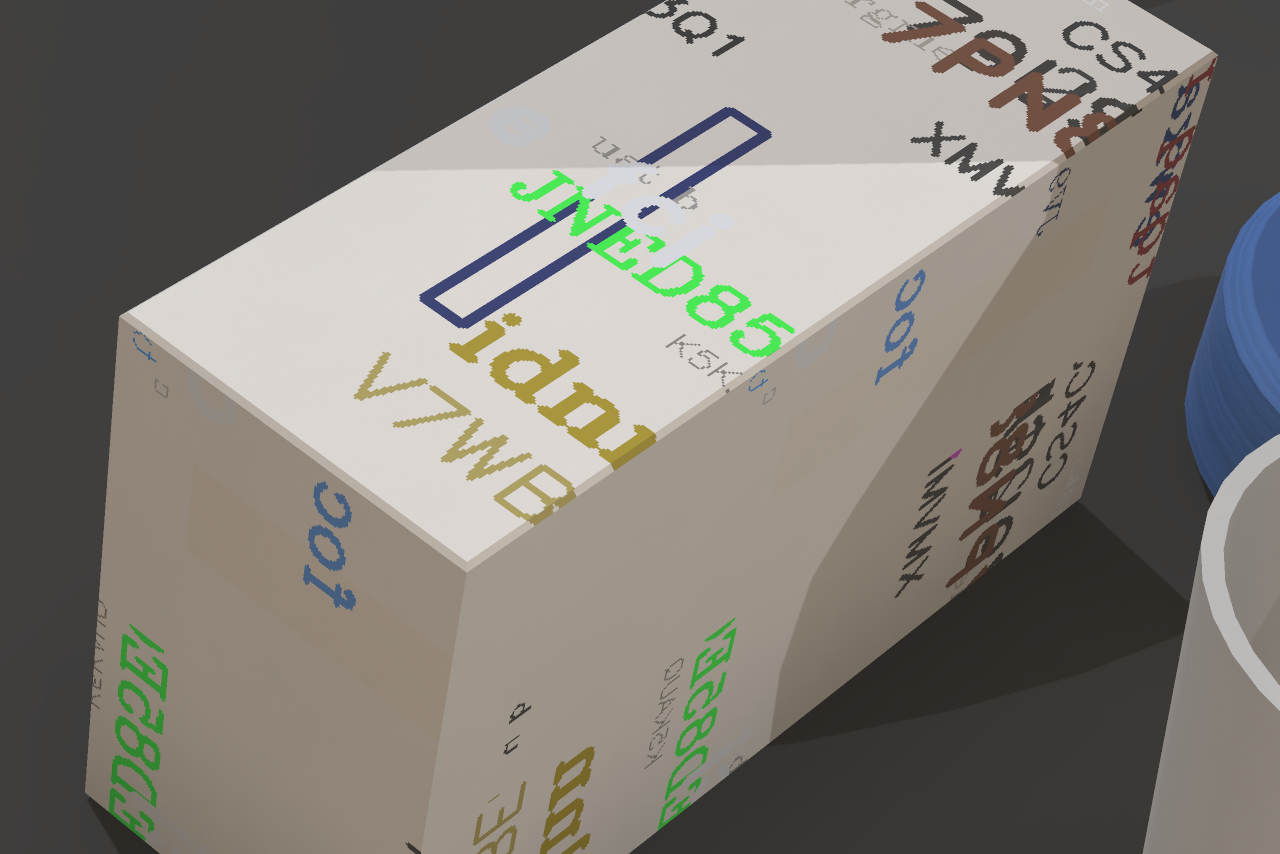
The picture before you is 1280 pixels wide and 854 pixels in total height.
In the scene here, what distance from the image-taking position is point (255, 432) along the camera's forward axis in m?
0.496

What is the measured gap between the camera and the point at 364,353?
1.657ft

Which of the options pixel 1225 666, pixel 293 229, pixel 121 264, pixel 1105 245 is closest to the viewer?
pixel 1225 666

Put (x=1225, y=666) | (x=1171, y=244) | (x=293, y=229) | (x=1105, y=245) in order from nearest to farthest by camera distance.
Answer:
(x=1225, y=666) → (x=293, y=229) → (x=1105, y=245) → (x=1171, y=244)

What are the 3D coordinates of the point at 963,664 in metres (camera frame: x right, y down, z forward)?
(0.053, 0.039, 0.617)

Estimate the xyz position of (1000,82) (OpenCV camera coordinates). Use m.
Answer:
(0.054, -0.052, 0.571)

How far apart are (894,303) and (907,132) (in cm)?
3.2

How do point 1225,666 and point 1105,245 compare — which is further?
point 1105,245

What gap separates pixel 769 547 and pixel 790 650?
0.034 m

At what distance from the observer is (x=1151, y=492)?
0.654 meters

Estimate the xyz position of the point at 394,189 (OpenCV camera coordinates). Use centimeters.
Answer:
(-3.4, -3.3, 53.1)

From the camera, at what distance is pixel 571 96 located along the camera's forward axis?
0.553 meters

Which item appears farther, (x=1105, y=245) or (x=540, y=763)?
(x=1105, y=245)

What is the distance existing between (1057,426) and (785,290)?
10.6 centimetres

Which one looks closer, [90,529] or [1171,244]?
[90,529]

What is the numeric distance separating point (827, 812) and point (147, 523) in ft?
0.413

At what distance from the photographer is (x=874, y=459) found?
1.856 feet

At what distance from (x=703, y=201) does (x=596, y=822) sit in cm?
9.3

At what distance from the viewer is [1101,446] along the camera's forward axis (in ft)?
2.169

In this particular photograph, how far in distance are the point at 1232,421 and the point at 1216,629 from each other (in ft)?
0.543

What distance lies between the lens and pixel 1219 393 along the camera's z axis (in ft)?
2.116

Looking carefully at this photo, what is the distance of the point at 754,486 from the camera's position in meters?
0.536

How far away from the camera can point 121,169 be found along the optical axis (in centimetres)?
67.7
